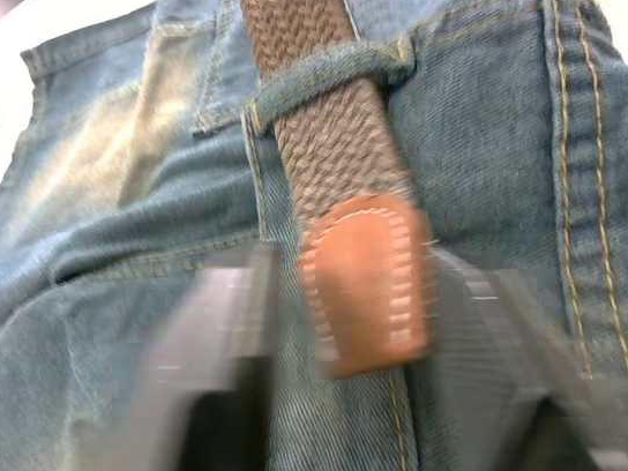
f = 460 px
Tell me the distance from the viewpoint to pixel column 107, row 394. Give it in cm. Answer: approximately 13.9 centimeters
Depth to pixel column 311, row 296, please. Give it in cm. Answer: approximately 9.7 centimeters
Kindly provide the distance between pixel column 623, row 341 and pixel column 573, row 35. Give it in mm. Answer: approximately 74 millimeters
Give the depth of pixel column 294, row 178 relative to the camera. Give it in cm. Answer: approximately 11.9 centimeters
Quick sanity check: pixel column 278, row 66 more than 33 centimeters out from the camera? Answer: no
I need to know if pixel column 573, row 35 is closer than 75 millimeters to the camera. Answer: no
